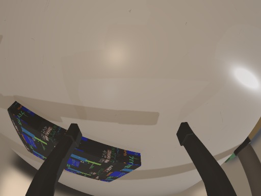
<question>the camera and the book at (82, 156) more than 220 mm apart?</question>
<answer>nope</answer>
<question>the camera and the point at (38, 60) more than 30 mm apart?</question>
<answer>yep</answer>
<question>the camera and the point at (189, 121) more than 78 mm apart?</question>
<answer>yep</answer>
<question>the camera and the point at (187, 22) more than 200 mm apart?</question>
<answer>nope</answer>
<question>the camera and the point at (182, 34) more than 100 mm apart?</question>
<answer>nope</answer>
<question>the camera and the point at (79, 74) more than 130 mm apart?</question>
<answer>nope</answer>
